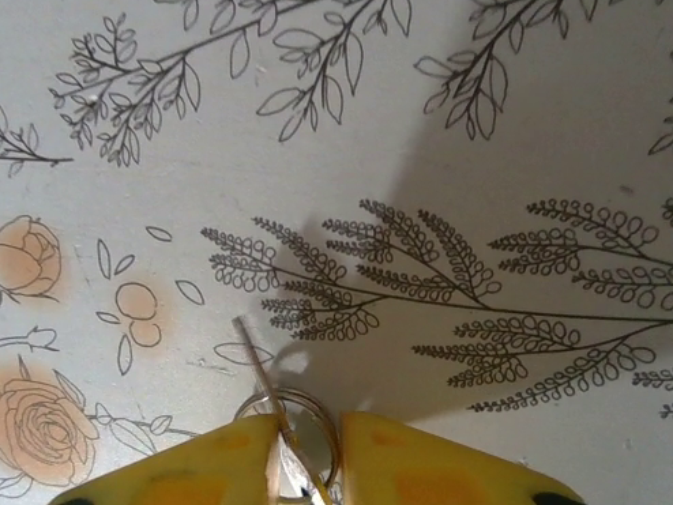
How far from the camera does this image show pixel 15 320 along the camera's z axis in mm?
107

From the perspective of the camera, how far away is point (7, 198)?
0.100 m

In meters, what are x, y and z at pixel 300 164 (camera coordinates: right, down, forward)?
(-0.006, -0.015, 0.087)

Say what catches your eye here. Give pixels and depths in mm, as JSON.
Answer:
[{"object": "key", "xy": [256, 368], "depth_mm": 98}]

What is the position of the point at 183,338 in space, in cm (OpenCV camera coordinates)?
(-2.9, 1.6, 10.0)

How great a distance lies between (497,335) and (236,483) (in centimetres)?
4.7

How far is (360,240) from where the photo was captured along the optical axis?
0.291 feet

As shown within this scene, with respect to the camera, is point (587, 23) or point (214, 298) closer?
point (587, 23)

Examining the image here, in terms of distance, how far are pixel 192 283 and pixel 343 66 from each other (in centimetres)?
4.7

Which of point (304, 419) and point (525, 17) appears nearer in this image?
point (525, 17)

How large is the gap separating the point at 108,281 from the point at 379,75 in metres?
0.063

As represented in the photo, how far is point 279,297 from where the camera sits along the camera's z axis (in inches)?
3.70

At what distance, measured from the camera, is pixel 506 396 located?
0.090 metres

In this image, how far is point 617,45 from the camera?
0.245 ft

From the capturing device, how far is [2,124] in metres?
0.097

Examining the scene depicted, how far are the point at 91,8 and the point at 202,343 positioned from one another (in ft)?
0.206

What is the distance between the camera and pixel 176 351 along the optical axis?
0.331 feet

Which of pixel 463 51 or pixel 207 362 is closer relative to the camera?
pixel 463 51
